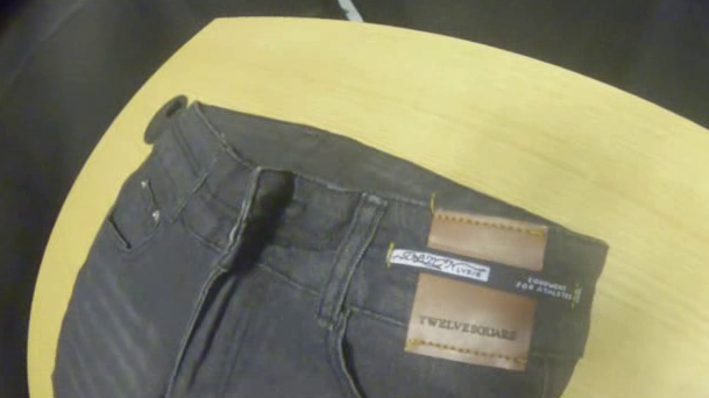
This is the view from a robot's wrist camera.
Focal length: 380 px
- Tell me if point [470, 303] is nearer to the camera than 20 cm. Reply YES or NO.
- YES.
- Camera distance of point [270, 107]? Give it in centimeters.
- Roughly 23.3 cm.
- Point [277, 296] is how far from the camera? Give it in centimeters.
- Roughly 16.7 cm.
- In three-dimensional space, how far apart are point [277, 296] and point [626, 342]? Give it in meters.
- Roughly 0.155 m.
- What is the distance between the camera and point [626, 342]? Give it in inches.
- Roughly 4.2 in.
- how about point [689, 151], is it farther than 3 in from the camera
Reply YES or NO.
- YES.
